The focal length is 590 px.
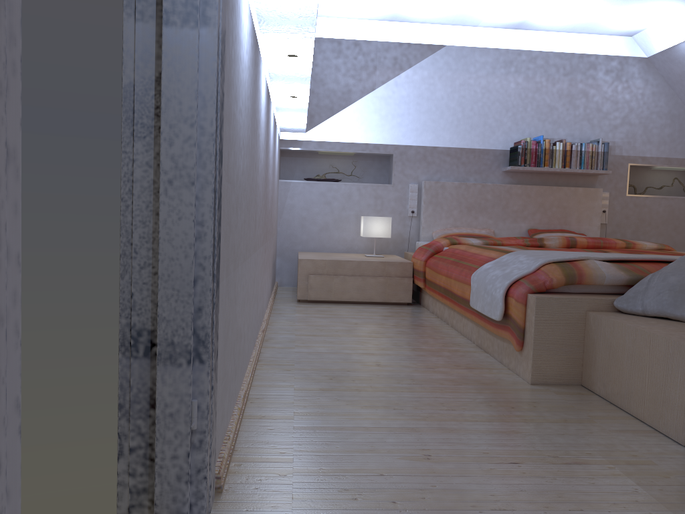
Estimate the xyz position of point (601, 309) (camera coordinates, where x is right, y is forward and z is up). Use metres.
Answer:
(1.05, 2.39, -0.21)

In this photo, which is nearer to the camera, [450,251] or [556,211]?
[450,251]

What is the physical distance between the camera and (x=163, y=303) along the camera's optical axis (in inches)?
47.0

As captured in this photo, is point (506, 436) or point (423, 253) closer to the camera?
point (506, 436)

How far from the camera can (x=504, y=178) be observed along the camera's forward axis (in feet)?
17.7

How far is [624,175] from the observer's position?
549 centimetres

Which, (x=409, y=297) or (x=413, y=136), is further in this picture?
(x=413, y=136)

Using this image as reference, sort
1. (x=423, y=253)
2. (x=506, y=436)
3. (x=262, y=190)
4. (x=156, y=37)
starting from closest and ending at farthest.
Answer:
(x=156, y=37)
(x=506, y=436)
(x=262, y=190)
(x=423, y=253)

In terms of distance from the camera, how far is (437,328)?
3569 mm

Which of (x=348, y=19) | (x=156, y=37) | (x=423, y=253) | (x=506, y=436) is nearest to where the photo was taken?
(x=156, y=37)

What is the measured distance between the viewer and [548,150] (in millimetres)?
5205

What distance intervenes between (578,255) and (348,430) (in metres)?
1.41

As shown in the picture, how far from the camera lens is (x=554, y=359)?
2.39m

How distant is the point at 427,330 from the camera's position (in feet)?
11.4

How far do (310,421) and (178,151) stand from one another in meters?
1.02

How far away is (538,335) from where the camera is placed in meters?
2.38

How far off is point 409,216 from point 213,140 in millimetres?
4264

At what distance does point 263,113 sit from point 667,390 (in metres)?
2.01

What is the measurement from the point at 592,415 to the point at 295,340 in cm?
152

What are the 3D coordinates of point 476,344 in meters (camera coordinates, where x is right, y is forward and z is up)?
(0.70, 3.11, -0.46)

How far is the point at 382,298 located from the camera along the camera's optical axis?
4.43 m

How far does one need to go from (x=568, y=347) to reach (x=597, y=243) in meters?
2.22

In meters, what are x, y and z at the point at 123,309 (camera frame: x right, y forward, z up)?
(-0.45, 1.23, -0.11)
